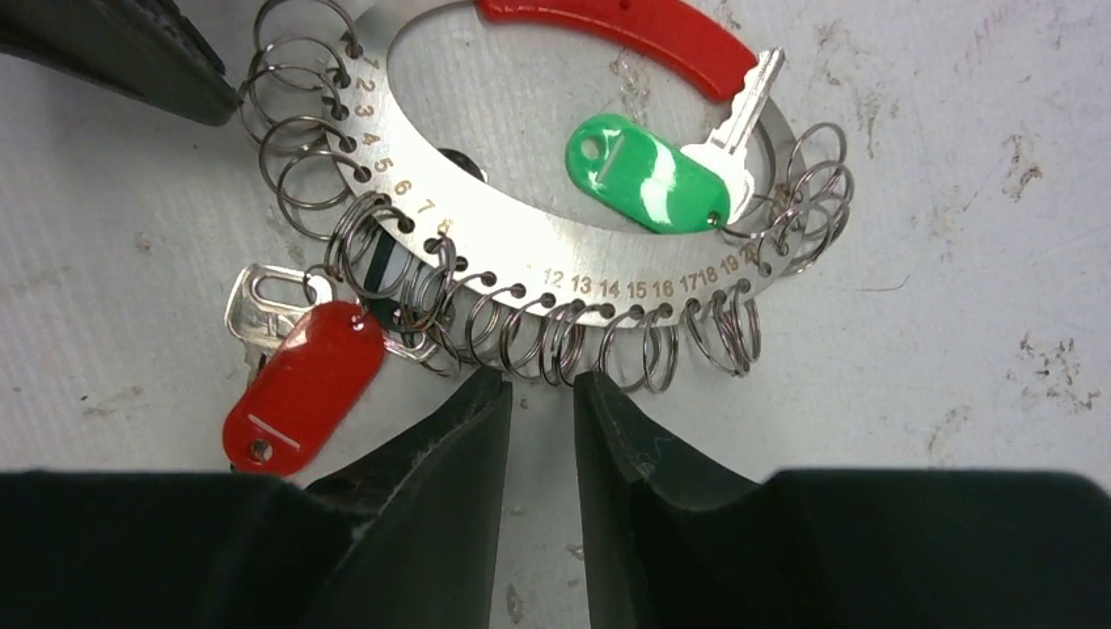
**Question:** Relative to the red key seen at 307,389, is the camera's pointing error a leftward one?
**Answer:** No.

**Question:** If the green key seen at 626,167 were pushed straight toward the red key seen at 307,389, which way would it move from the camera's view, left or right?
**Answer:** Left.

